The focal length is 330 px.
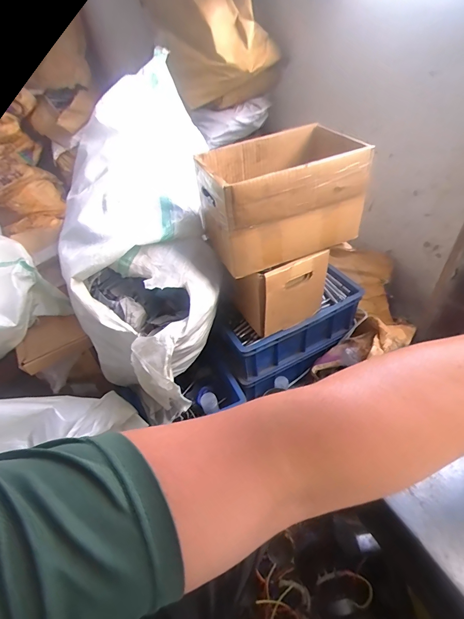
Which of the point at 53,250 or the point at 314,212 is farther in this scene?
the point at 53,250

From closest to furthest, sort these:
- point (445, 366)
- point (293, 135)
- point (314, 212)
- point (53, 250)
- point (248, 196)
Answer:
point (445, 366) → point (248, 196) → point (314, 212) → point (293, 135) → point (53, 250)

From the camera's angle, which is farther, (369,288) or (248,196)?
(369,288)

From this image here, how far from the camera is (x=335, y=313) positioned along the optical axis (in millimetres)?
906

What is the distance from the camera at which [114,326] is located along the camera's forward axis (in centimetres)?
70.5

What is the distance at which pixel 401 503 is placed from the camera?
422 millimetres

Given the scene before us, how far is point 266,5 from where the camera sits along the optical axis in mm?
1059

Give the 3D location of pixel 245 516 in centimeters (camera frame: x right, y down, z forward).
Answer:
(0.8, 12.3, 19.9)

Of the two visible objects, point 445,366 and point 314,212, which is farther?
point 314,212

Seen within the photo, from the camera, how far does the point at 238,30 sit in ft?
3.523

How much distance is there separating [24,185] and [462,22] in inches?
70.71

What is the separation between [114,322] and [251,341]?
341 millimetres

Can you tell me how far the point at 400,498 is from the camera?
0.427 m

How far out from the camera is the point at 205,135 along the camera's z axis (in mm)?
1333

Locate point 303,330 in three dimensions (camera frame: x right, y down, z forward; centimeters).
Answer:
(18.6, 5.6, 87.8)

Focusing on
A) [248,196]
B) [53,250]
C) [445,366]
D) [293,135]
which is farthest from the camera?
[53,250]

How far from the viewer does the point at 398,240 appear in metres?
1.161

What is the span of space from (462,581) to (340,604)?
312 mm

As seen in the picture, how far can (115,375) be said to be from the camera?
0.898 metres

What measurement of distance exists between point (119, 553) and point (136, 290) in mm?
651

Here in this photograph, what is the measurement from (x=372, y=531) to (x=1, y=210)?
1.774m

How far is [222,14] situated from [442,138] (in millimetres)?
751

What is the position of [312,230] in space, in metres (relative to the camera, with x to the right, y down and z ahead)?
(0.164, -0.162, 0.684)
